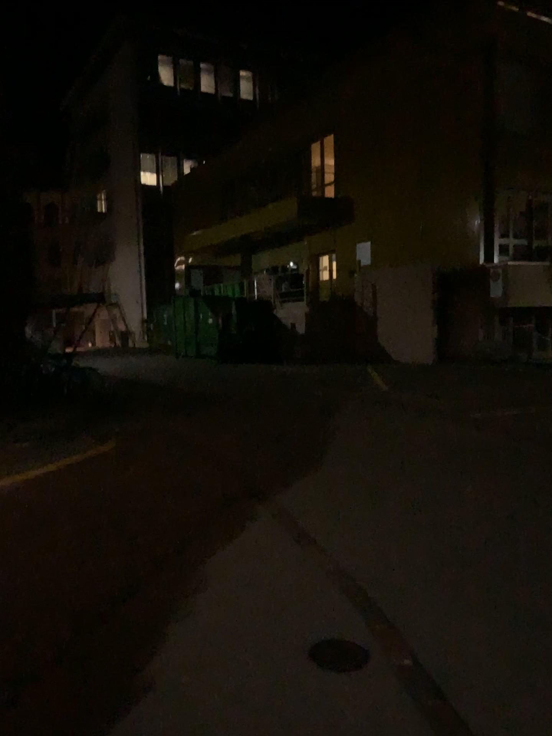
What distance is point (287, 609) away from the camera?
10.2ft

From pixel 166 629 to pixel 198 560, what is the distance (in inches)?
32.6

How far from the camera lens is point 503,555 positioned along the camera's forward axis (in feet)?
12.5

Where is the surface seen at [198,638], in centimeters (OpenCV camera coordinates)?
(-35, 128, 282)

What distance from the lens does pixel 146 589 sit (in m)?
3.33

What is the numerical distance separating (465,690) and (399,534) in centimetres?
173

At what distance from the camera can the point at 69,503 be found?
491 centimetres

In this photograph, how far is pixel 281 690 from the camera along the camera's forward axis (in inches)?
96.7

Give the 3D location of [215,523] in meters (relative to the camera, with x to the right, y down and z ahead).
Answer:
(-0.42, 1.17, 4.41)

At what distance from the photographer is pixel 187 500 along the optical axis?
16.3ft

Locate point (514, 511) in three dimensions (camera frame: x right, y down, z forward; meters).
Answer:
(1.79, 1.14, 4.59)

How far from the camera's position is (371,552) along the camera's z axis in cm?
388

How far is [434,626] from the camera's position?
294 cm

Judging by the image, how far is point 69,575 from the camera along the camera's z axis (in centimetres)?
350
